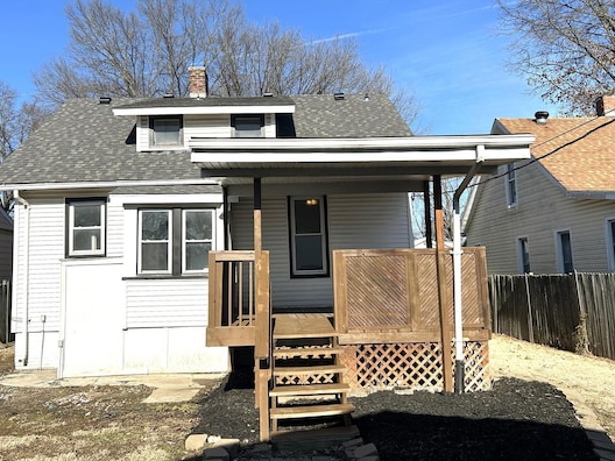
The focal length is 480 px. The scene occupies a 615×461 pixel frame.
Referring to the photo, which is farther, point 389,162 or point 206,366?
point 206,366

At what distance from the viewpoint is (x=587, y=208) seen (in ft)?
40.8

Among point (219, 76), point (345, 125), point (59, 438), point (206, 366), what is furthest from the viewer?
point (219, 76)

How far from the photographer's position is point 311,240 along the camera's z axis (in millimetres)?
10155

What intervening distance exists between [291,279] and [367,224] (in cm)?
199

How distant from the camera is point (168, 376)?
868cm

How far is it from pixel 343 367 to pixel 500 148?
10.8ft

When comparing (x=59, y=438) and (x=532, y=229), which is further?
(x=532, y=229)

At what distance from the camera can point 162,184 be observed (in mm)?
9017

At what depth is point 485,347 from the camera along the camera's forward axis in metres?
6.50

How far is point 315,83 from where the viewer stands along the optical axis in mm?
25363

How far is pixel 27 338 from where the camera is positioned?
958cm

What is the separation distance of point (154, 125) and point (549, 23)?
19.9m

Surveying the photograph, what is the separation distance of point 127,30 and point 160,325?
2188cm

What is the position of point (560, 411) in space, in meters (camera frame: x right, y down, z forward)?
(2.73, 1.95, 5.33)

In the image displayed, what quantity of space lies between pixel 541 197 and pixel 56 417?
13525 millimetres

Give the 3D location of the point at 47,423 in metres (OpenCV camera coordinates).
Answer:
(-3.24, 2.39, 5.99)

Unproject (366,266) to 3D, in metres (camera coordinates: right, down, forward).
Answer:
(0.78, 0.47, 6.41)

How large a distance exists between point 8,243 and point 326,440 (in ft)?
52.9

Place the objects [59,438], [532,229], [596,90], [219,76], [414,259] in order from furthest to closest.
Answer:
[219,76], [596,90], [532,229], [414,259], [59,438]

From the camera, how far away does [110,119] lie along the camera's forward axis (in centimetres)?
1210

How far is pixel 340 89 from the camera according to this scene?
25.5 meters
